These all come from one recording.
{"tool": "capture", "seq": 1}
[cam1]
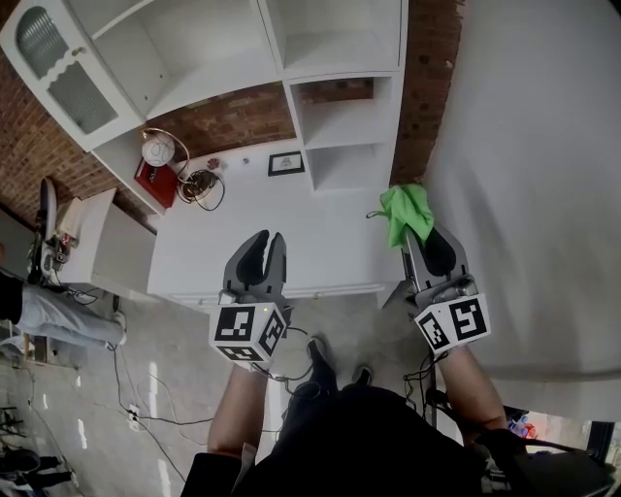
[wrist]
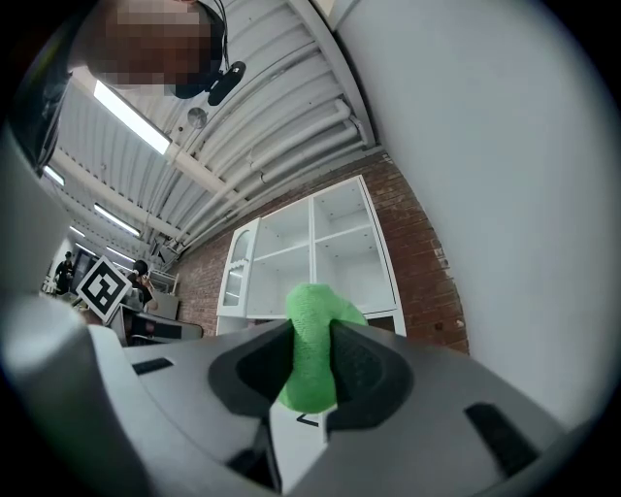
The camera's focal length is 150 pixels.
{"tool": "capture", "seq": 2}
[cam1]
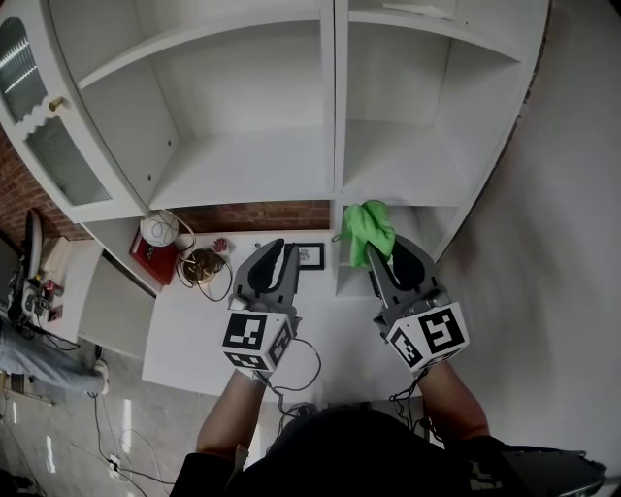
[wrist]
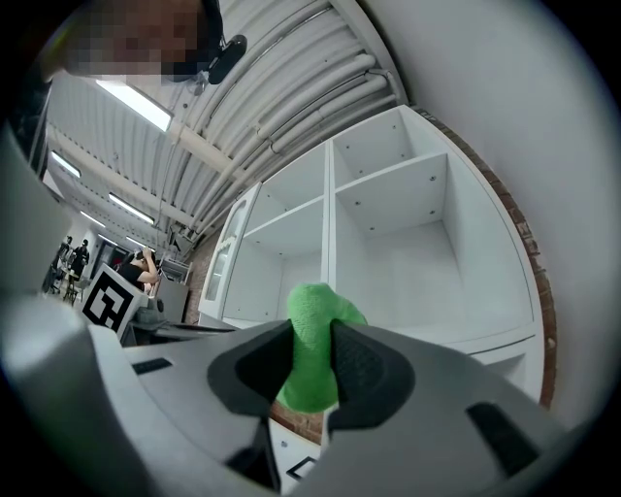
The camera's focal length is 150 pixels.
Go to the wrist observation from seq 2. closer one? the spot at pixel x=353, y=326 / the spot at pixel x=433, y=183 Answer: The spot at pixel x=353, y=326 is in front.
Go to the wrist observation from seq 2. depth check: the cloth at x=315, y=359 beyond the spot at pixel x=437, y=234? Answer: No
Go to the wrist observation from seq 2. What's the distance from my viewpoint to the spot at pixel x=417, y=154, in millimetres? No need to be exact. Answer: 385 millimetres or so.
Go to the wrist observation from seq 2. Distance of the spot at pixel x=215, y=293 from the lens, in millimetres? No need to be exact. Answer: The spot at pixel x=215, y=293 sits about 507 millimetres away.
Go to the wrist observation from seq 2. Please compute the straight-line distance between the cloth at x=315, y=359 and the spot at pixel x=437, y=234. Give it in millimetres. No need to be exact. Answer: About 474 millimetres, straight-line.
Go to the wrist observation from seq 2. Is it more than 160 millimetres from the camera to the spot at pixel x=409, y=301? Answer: Yes
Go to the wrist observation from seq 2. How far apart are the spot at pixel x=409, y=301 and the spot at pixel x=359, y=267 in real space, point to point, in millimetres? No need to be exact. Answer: roughly 178 millimetres
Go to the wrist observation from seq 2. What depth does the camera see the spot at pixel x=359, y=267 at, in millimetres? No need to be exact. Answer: 348 millimetres.
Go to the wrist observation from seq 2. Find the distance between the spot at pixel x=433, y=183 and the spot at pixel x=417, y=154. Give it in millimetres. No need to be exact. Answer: ~228 millimetres
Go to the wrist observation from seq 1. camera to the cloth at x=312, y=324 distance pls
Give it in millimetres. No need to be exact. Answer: Roughly 94 millimetres.
